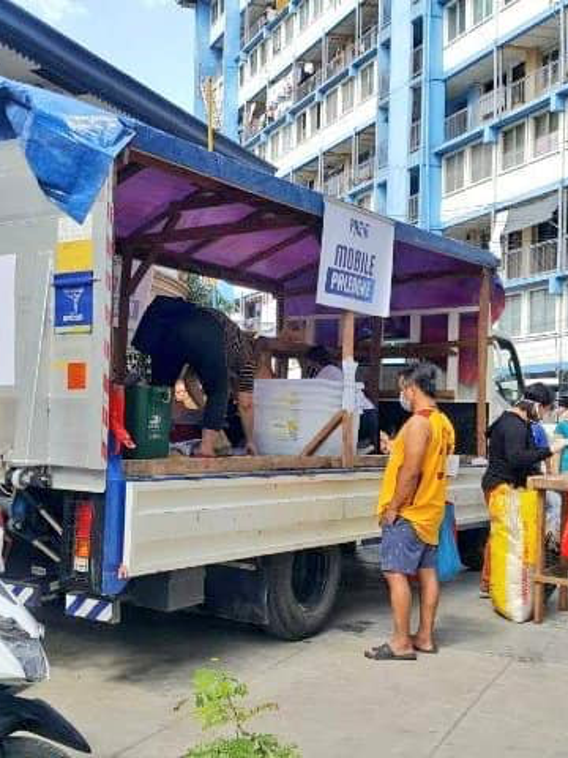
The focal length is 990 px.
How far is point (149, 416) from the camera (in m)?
5.20
